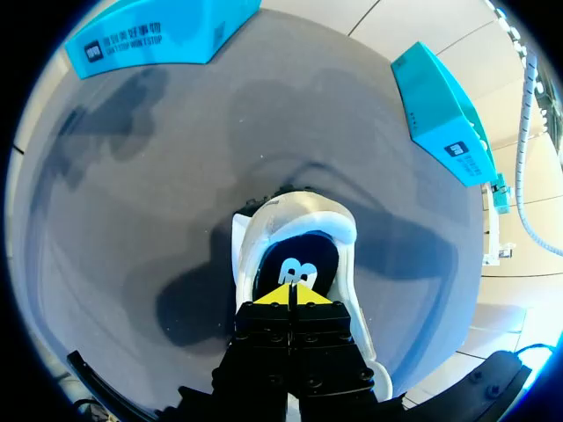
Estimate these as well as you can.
Would the black insole @ (295, 265) be farther from the viewpoint than the white collar @ (265, 238)? (yes/no)
=> Yes.
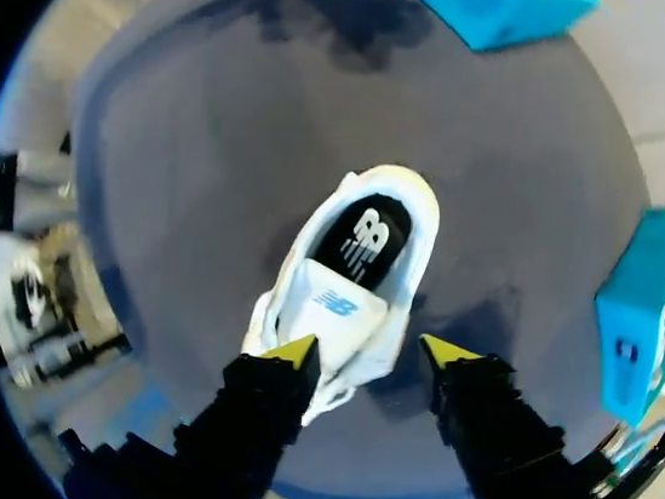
Would the spot at pixel (544, 386) be farther from the viewpoint than the dark insole @ (366, 237)? (yes/no)
=> Yes.
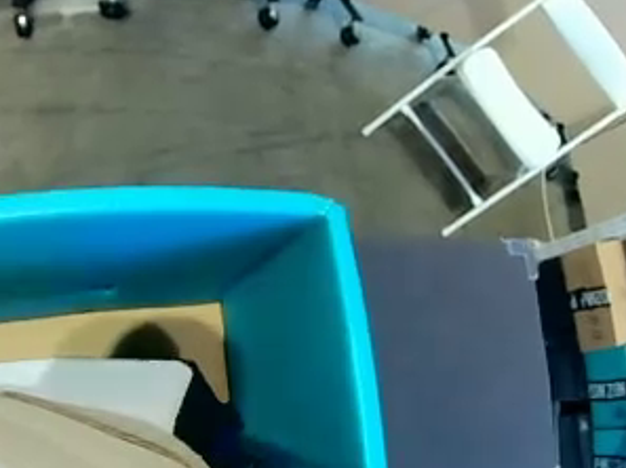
Would the spot at pixel (300, 348) be farther from the viewpoint than the spot at pixel (380, 197)? (yes/no)
=> No.
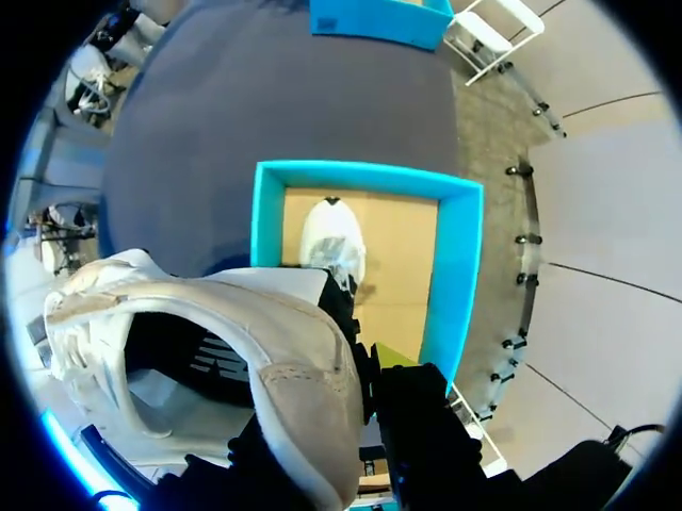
Would the shoebox @ (460, 267) be farther from the viewpoint than the spot at pixel (413, 136)? (yes/no)
=> No.
